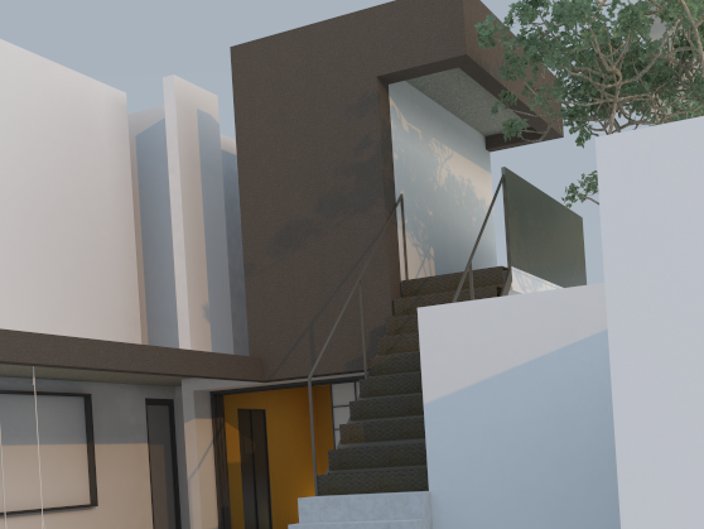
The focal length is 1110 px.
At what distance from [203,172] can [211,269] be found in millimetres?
1194

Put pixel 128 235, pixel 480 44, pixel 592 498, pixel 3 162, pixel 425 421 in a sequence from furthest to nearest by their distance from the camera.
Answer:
pixel 128 235, pixel 3 162, pixel 480 44, pixel 425 421, pixel 592 498

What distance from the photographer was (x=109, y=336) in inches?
515

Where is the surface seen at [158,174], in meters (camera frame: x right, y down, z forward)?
(-2.50, -1.14, 14.63)

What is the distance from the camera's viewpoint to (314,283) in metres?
12.2

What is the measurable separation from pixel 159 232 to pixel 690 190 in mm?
10711

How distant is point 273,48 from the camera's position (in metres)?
12.8

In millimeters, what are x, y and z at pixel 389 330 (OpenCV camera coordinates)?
(380, 666, 11451)

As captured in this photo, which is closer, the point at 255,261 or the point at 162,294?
the point at 255,261

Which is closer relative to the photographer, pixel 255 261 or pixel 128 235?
pixel 255 261

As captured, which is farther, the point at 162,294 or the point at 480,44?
the point at 162,294

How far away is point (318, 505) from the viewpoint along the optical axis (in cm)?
926

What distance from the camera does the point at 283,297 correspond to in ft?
40.4

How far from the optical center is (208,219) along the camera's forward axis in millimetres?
13933

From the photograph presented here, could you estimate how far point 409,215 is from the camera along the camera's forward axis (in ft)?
41.1

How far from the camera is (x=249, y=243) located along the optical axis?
12.6m

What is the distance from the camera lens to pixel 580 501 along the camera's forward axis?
27.8 ft

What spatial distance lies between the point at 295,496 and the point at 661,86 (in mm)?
7250

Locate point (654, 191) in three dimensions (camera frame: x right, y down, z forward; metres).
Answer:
(1.18, -0.27, 4.56)

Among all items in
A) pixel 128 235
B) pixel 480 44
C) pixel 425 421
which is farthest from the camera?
pixel 128 235

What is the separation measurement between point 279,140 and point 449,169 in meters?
2.37

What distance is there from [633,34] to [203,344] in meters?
6.20

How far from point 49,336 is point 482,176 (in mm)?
7366
